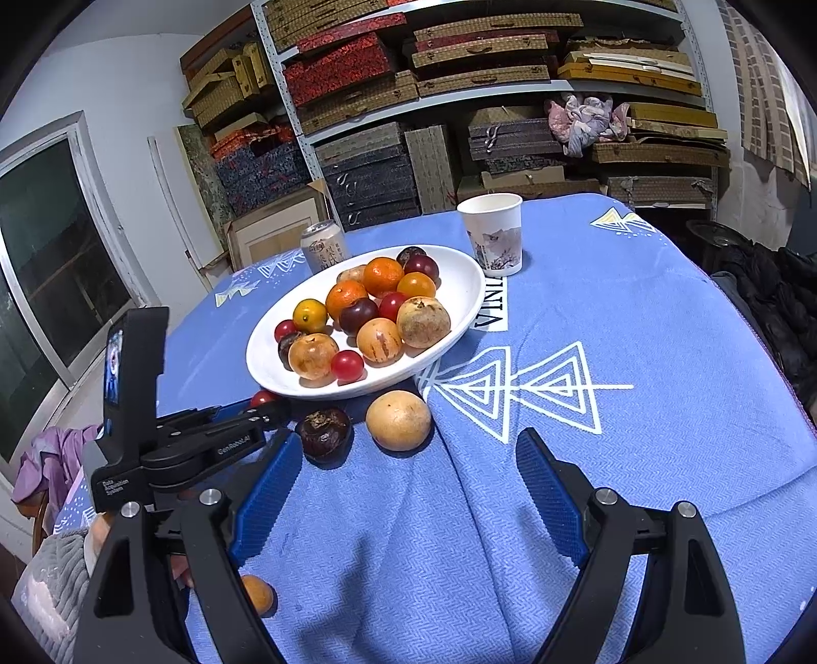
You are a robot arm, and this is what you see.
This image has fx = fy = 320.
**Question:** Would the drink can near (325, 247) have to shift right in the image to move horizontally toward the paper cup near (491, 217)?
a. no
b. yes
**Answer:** b. yes

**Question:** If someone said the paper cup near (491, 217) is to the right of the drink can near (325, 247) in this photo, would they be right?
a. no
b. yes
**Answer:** b. yes

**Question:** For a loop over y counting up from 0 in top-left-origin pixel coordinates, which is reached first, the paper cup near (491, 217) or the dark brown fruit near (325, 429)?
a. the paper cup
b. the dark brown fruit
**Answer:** a. the paper cup

